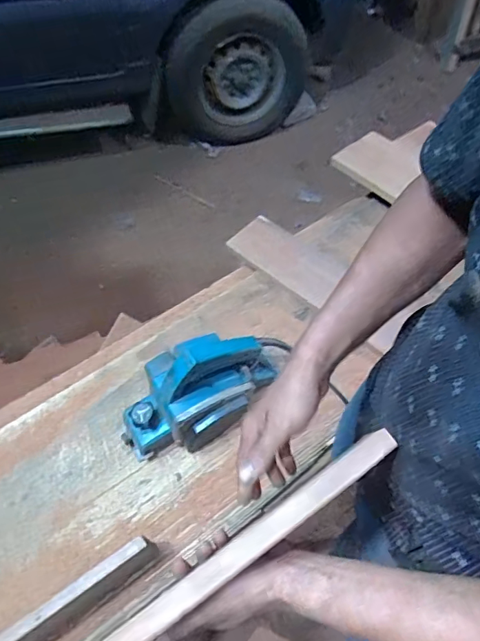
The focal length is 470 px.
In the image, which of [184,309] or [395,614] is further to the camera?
[184,309]

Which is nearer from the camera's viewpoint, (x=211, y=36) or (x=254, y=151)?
(x=211, y=36)

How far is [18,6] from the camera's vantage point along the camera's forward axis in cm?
167.6

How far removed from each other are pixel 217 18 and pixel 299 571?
2.193 m

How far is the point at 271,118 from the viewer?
2473 millimetres

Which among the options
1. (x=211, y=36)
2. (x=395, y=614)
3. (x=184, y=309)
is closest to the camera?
(x=395, y=614)

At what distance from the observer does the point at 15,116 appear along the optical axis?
82.67 inches

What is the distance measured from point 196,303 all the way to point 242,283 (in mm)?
99

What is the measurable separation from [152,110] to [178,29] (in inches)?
13.38

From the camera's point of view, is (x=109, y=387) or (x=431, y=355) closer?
(x=431, y=355)

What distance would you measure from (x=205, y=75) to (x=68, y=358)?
1450mm

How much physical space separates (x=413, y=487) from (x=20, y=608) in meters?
0.595

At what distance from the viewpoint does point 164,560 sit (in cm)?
68.1

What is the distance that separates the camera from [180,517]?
715mm

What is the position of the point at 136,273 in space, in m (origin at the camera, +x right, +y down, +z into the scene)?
(-0.434, -0.190, 2.059)

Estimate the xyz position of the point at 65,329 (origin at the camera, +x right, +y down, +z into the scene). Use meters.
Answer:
(-0.690, 0.040, 1.926)

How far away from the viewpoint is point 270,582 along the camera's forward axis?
1.295 feet

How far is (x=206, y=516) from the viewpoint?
2.340ft

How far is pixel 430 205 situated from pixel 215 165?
206.4 cm

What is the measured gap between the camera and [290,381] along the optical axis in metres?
0.455

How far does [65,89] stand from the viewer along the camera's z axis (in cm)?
211.8

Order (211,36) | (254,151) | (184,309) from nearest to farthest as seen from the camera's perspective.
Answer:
(184,309) < (211,36) < (254,151)

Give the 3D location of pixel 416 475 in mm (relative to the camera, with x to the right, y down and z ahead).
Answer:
(154, 135, 394)
